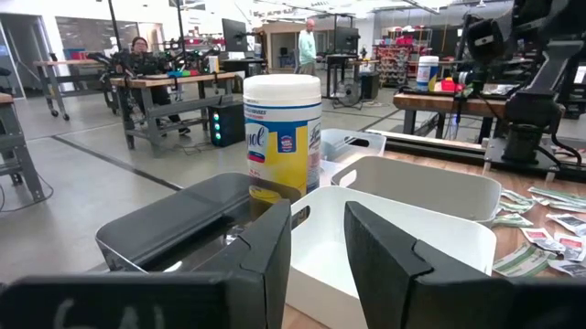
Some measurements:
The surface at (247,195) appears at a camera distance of 1.4 ft.
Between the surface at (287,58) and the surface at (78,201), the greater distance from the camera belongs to the surface at (287,58).
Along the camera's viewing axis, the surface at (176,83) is 10.0 ft out.
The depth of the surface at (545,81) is 1.9 ft.
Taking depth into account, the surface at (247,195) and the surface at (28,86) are 22.4 ft apart.
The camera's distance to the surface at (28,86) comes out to 17.1 ft.
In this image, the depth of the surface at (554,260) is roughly 1.2 ft.
